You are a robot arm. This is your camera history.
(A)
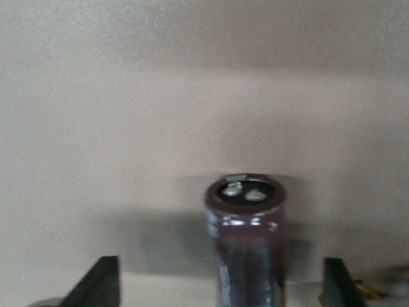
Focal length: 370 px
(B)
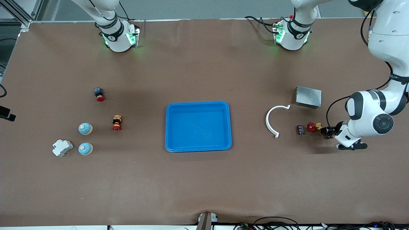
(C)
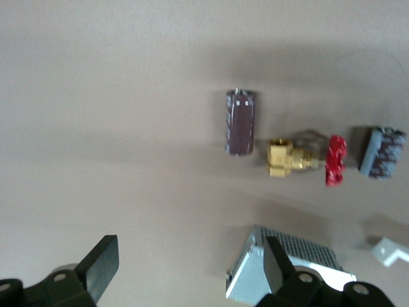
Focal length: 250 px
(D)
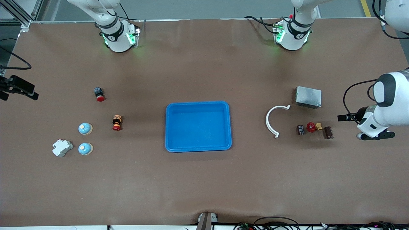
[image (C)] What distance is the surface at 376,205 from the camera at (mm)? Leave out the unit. 288
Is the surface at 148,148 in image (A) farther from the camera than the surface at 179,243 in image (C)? Nope.
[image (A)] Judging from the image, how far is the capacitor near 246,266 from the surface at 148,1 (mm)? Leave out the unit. 99
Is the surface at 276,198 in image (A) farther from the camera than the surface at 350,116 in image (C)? Nope.
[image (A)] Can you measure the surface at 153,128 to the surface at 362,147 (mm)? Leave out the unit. 80
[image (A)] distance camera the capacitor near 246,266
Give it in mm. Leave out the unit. 131
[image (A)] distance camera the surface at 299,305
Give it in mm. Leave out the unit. 167
